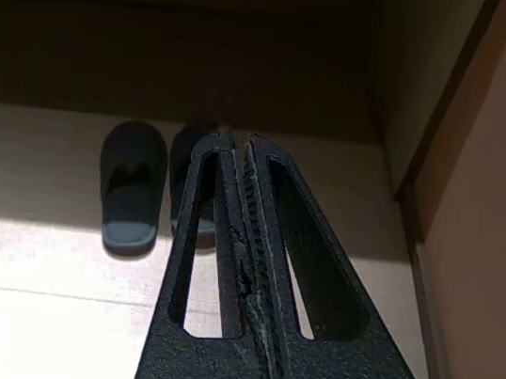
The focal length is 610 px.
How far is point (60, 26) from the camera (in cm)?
128.3
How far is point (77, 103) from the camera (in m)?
1.12
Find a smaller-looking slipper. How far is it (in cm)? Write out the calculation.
Location: (130, 160)
Edges: (101, 188), (163, 188)
Apparent size = 163 - 101 = 62 px
Actual size: about 9.8 cm
Distance = focal length * actual size / apparent size = 610 * 9.8 / 62 = 96.4 cm
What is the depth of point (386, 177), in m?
1.04
